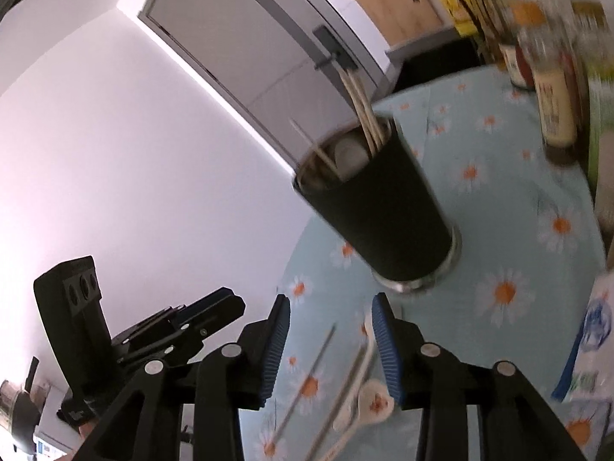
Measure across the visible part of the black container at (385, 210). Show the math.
Actual span ≈ 9.2 cm
Edges: (346, 240), (421, 171)
Span in pixels = √((421 − 346)² + (240 − 171)²) = 102 px
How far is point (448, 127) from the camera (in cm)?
41.4
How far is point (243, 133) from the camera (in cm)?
159.3
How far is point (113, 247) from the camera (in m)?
1.015
